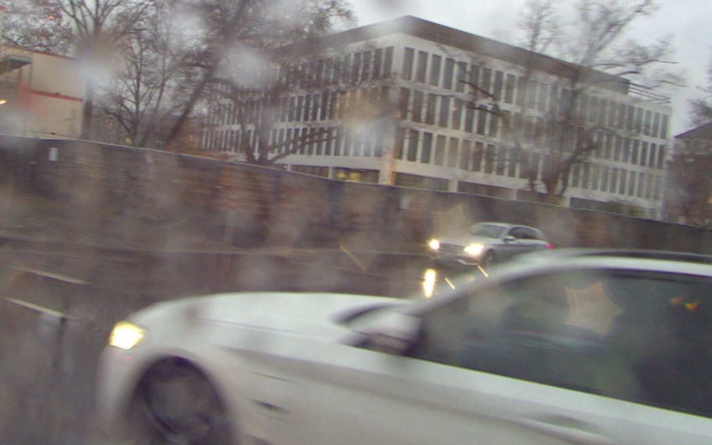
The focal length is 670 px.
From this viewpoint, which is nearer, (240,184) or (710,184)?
(240,184)

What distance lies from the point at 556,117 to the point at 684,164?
655 inches

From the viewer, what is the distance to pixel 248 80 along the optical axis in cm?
2142

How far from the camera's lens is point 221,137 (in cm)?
2243

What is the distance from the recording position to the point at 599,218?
3494 cm

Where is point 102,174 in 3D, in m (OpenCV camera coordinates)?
(-8.12, -1.45, 20.44)

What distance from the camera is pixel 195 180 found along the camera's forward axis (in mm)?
20631

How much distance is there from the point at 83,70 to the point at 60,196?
2927 cm

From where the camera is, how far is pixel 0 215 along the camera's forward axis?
54.1 feet

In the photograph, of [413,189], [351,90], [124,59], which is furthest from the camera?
[351,90]

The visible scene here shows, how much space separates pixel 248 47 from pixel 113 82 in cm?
4548

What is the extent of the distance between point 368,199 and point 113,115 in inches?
1473

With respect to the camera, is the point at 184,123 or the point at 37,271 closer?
the point at 37,271

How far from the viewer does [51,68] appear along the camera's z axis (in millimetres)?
45272

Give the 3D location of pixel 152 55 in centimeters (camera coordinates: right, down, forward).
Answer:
(-690, -543, 2169)

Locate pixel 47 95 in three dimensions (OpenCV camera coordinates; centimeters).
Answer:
(-2212, -876, 4528)

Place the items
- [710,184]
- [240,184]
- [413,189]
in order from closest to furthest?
[240,184], [413,189], [710,184]

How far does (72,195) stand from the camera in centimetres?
2106

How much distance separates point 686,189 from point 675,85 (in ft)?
59.5

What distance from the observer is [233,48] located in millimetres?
23217

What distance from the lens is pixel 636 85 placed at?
106 ft

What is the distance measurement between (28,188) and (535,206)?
21.9 meters

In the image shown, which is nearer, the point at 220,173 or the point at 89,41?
the point at 220,173
